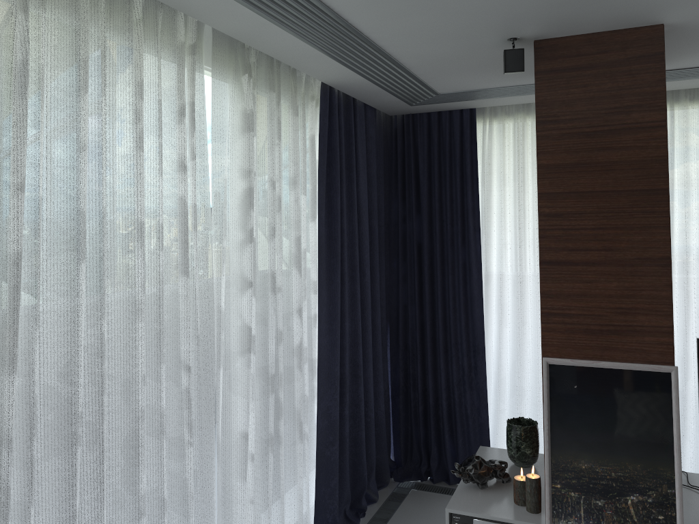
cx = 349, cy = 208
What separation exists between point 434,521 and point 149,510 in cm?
210

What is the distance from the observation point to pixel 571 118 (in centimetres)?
252

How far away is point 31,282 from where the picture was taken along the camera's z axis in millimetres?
1642

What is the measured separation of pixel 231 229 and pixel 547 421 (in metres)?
1.54

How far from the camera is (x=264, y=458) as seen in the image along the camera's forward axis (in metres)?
2.71

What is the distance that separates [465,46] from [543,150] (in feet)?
1.87

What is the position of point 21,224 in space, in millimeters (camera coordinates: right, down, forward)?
(-845, 41, 1554)

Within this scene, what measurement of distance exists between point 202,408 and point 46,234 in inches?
37.5

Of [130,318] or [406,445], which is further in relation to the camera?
[406,445]

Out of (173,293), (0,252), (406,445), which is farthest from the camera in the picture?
(406,445)

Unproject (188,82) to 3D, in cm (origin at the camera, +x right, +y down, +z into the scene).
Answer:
(-61, -47, 227)

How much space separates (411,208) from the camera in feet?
14.0

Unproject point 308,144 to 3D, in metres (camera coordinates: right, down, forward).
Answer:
(-0.22, -0.34, 3.22)

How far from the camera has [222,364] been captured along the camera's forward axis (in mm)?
2437

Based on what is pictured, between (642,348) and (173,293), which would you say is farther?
(642,348)

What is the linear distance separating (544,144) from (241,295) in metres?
1.43

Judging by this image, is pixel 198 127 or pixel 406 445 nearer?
pixel 198 127

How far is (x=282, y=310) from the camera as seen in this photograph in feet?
9.48

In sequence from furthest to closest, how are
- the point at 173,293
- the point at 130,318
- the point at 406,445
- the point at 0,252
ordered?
the point at 406,445 > the point at 173,293 > the point at 130,318 > the point at 0,252

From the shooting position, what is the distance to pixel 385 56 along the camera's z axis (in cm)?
278

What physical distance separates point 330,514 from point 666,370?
6.40 feet

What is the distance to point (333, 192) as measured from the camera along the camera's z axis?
3424 millimetres

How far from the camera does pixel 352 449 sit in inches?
143
